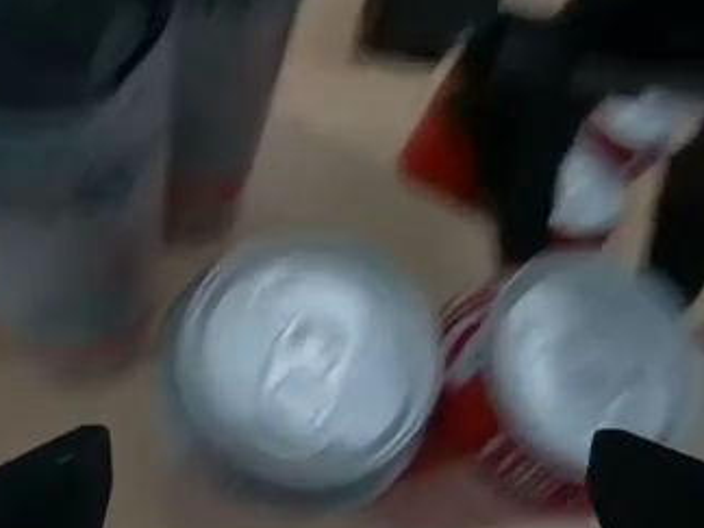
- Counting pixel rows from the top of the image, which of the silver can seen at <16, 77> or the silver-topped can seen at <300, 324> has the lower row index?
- The silver can.
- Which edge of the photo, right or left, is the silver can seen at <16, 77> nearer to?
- Left.
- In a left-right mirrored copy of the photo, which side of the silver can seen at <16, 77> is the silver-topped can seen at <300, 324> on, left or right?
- Left.
